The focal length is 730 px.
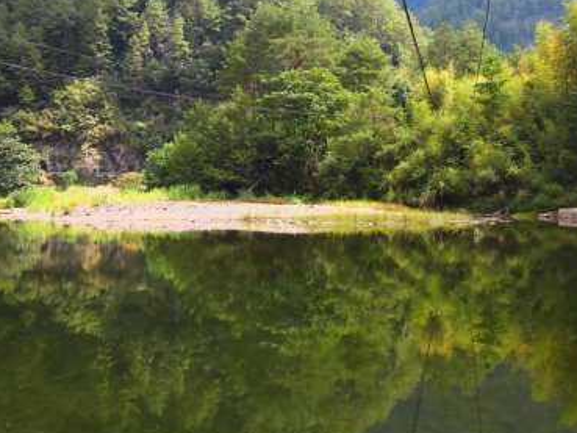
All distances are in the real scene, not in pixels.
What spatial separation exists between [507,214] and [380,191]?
6394mm

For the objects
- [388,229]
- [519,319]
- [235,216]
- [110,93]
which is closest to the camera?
[519,319]

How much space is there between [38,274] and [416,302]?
7016 millimetres

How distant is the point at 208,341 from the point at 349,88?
37298 mm

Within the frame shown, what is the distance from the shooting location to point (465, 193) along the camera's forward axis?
34.9 meters

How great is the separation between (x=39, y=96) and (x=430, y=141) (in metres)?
46.9

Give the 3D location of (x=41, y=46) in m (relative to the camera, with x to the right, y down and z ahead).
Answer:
(-23.67, -16.35, 68.34)

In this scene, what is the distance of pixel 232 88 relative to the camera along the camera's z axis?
50.4 metres

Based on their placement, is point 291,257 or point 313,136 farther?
point 313,136

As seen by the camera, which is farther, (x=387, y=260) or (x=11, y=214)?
(x=11, y=214)

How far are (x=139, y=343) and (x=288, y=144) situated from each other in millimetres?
31863

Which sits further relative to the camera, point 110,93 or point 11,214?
point 110,93

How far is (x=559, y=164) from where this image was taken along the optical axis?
104ft

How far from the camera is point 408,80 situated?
44.0m

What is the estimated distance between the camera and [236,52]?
163 feet

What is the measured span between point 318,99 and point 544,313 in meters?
30.8

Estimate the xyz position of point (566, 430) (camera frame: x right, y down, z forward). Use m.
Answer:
(1.67, 1.29, 4.55)

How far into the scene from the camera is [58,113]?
65.2 m

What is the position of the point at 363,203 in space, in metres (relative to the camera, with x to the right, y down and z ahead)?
(3.50, -0.59, 34.79)

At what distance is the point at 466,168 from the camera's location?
34142 millimetres

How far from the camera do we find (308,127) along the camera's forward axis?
38394 mm

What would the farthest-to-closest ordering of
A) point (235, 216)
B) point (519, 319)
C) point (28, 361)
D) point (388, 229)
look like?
point (235, 216) → point (388, 229) → point (519, 319) → point (28, 361)

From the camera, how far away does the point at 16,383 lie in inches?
215
